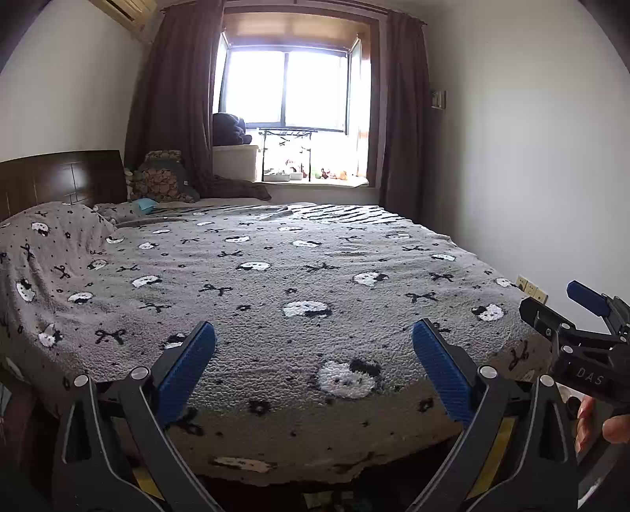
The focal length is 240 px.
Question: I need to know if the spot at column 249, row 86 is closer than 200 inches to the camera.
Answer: Yes.

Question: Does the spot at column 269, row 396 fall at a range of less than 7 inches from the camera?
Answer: No.

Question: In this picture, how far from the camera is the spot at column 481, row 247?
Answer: 55.9 inches.

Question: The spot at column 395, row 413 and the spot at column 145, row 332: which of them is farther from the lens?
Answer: The spot at column 145, row 332.

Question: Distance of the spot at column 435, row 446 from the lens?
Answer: 13.0 inches.

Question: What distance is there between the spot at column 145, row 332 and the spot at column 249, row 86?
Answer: 105.3 inches.

